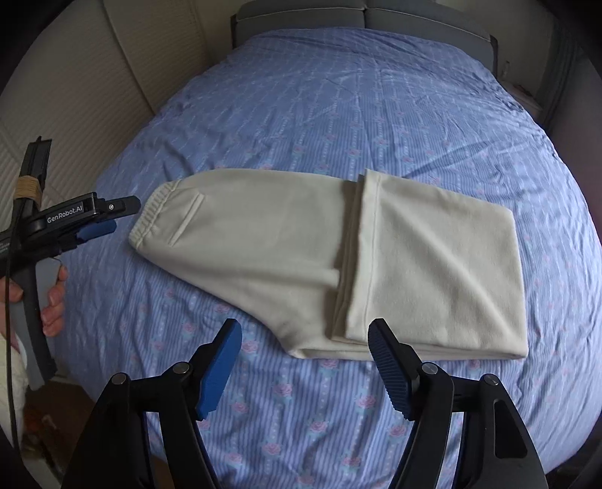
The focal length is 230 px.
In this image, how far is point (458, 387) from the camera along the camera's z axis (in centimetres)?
6.3

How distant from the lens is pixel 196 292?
309 millimetres

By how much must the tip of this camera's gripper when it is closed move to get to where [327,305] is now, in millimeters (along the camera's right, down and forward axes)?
(27, 20, 141)

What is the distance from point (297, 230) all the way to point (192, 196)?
7.26 inches

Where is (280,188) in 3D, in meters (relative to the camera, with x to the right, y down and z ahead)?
(-0.036, -0.106, 0.336)

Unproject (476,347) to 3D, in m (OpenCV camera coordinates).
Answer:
(0.210, 0.109, 0.207)

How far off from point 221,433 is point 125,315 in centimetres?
25.6

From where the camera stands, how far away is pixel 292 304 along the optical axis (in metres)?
0.27

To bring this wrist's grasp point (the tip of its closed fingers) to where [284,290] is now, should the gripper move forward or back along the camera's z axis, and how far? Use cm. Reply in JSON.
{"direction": "forward", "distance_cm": 15.2}

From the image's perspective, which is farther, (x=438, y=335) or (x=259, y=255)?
(x=259, y=255)

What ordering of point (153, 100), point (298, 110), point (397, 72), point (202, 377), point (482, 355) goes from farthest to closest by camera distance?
point (153, 100) → point (397, 72) → point (298, 110) → point (482, 355) → point (202, 377)

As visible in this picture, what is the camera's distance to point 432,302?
0.25 meters

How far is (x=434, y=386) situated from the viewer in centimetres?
6.2

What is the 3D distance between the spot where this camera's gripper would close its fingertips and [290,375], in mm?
161

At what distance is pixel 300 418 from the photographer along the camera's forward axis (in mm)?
232

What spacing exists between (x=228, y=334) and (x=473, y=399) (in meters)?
0.11

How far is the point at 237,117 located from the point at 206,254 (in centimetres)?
40.0

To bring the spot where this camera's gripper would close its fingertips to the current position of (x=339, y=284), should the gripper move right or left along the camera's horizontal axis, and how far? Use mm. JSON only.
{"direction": "right", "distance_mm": 42}

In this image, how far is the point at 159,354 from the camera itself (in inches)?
10.97

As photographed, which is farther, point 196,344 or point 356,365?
point 196,344

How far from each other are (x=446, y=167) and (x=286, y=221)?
321mm

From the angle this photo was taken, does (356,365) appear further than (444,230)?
No

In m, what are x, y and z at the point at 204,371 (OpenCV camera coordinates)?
(-0.038, 0.043, 0.075)

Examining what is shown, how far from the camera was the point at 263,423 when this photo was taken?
231 mm

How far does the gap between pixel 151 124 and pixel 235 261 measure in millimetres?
795

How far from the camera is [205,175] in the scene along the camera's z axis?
0.36 metres

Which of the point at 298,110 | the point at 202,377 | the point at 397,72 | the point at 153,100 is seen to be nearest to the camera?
the point at 202,377
